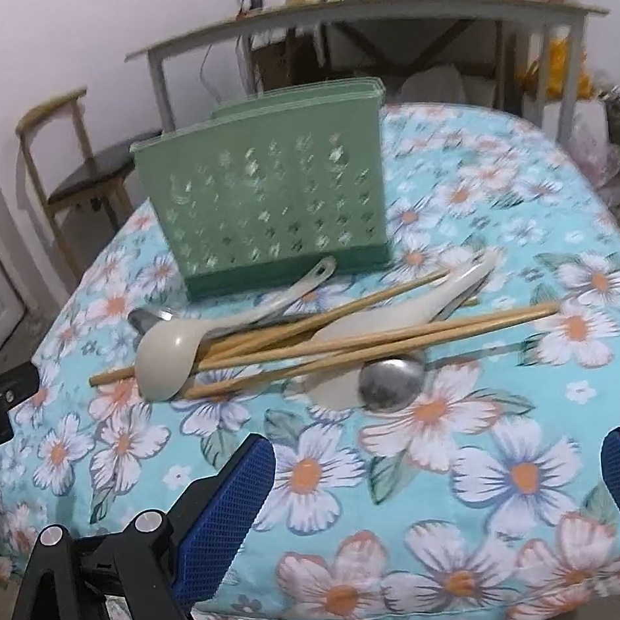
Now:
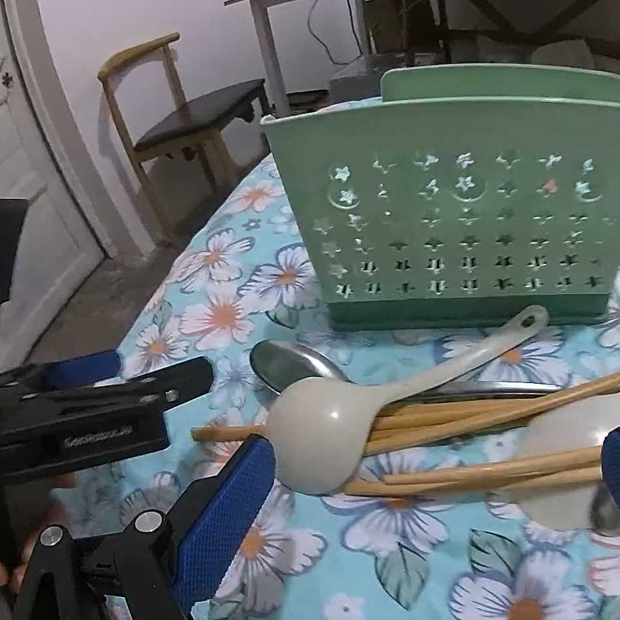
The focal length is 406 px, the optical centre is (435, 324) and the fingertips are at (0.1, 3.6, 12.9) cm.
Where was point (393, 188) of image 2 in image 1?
[210, 183]
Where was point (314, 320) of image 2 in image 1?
[177, 296]
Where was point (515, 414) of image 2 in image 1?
[298, 328]
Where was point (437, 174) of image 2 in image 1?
[234, 169]
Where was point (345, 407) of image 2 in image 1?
[182, 336]
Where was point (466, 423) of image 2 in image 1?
[266, 338]
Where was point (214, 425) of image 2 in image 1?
[105, 372]
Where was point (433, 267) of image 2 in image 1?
[246, 239]
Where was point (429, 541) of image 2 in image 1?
[237, 421]
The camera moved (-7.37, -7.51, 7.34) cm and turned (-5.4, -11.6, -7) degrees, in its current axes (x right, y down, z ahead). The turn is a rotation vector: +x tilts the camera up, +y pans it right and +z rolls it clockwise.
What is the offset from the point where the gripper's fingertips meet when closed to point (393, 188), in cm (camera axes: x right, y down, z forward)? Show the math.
Match in image 1: (210, 183)
Lens distortion: too large to triangulate
Depth by eye ≈ 18.2 cm
Right of the camera ≈ -1.9 cm
Down from the camera ≈ -6.4 cm
From the fingertips = (right, down, depth) - fingertips = (-1.9, -6.4, 18.2) - (0.1, 3.6, 12.9) = (-2.0, -10.0, 5.3) cm
Would closing now pinch that exact spot? no
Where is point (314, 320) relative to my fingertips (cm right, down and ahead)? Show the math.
Match in image 1: (177, 296)
Lens distortion: too large to triangulate
Depth by eye ≈ 26.2 cm
Right of the camera ≈ -8.0 cm
Down from the camera ≈ -0.3 cm
From the fingertips = (right, down, depth) - fingertips = (-8.0, -0.3, 26.2) - (0.1, 3.6, 12.9) = (-8.1, -3.9, 13.3) cm
Would closing now pinch that exact spot? no
